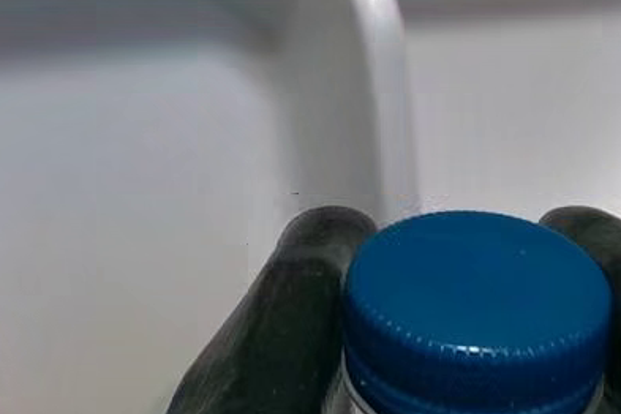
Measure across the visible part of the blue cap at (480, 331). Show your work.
Actual size ~ 2.7 cm
Endpoints: (344, 317), (605, 345)
Apparent size = sqrt((605 - 344)**2 + (345 - 317)**2) = 262 px
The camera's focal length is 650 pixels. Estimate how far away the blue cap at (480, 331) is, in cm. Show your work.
Depth = focal length * actual size / apparent size = 650 * 2.7 / 262 = 6.7 cm
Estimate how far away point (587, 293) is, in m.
0.069
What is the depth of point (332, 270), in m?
0.076
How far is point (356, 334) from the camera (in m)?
0.068
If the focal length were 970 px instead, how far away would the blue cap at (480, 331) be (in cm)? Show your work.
Depth = focal length * actual size / apparent size = 970 * 2.7 / 262 = 10.0 cm
